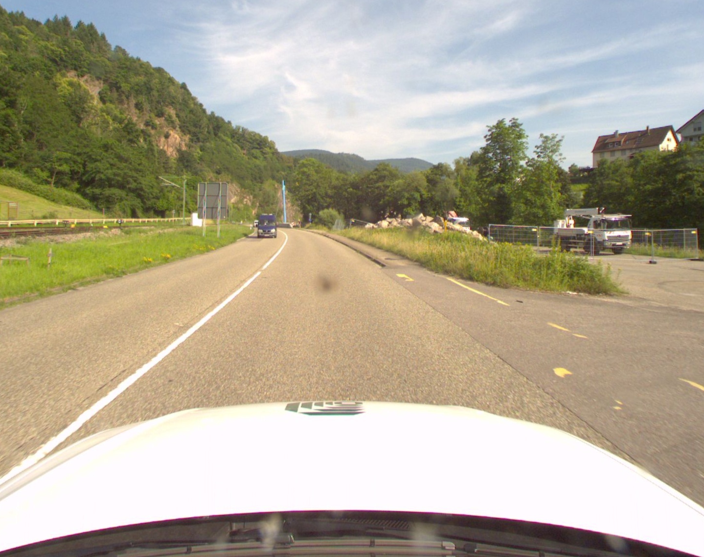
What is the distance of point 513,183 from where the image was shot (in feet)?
187

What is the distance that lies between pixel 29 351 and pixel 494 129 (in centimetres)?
6112

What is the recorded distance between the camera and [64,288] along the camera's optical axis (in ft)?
36.7

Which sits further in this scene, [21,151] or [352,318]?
[21,151]

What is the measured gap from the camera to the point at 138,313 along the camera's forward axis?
8258 millimetres

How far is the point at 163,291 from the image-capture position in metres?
11.0

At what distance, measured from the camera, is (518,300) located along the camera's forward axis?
34.4 feet

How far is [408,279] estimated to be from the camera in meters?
13.1

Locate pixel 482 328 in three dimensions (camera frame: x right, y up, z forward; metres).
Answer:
(1.85, -0.68, 7.15)

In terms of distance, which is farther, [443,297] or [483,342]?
[443,297]

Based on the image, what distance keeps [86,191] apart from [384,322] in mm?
82436

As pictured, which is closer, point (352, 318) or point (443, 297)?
point (352, 318)

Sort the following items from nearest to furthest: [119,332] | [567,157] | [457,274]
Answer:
1. [119,332]
2. [457,274]
3. [567,157]

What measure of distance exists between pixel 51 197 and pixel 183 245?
58.1m

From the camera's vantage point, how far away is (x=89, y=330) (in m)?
7.11

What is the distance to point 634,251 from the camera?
125 ft

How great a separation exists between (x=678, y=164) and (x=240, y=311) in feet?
299

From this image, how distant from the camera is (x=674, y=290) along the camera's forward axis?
48.5ft

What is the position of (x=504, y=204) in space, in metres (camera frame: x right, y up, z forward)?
(18.06, 8.97, 57.97)

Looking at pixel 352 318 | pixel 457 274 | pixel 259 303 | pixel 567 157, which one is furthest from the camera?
pixel 567 157

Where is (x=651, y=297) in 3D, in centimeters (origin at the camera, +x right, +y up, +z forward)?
(743, -39, 1259)

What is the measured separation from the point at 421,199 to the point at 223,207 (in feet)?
143

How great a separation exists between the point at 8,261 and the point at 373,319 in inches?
488
